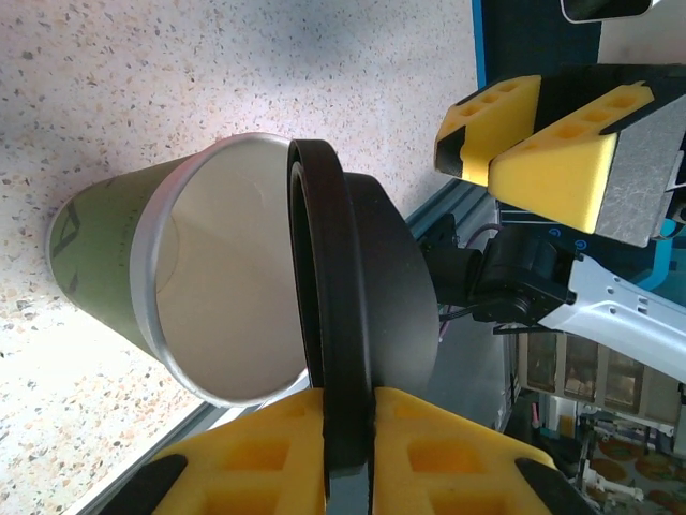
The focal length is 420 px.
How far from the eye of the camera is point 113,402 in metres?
0.21

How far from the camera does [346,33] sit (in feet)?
1.10

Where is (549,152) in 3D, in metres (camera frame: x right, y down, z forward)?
(0.070, -0.035, 0.141)

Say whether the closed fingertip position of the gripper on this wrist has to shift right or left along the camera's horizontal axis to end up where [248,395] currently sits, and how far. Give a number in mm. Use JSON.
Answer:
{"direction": "left", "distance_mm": 32}

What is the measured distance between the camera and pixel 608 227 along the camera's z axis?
0.494ft

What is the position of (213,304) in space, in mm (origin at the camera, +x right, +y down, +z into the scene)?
(-59, 22, 191)

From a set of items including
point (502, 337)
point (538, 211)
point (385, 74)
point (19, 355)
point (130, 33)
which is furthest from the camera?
point (502, 337)

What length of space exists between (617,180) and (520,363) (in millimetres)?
898

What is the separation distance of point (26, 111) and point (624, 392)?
42.13 inches

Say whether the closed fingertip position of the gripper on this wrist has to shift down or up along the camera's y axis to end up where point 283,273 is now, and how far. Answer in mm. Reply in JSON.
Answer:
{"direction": "up", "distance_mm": 27}

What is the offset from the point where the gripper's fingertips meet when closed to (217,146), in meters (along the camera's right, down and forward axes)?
(-0.036, -0.065, 0.023)

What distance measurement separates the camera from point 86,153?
188 millimetres

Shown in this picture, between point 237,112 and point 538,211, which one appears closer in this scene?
point 538,211

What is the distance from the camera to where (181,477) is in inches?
2.25

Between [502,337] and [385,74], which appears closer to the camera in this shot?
[385,74]

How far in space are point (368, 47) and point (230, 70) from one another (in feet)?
0.53

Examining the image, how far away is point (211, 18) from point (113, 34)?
61 mm

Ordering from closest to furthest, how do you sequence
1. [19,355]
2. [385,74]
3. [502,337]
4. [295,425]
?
[295,425], [19,355], [385,74], [502,337]

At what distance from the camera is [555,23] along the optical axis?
0.56m

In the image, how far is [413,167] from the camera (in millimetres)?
447

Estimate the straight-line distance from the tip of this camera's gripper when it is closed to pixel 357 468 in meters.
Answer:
0.02

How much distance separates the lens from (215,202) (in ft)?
0.61

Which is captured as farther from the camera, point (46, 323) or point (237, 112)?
point (237, 112)

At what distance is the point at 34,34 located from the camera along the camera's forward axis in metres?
0.17

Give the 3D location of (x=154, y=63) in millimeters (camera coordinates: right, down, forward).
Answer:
(-95, -98, 210)

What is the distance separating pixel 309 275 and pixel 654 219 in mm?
133

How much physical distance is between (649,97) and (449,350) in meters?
0.48
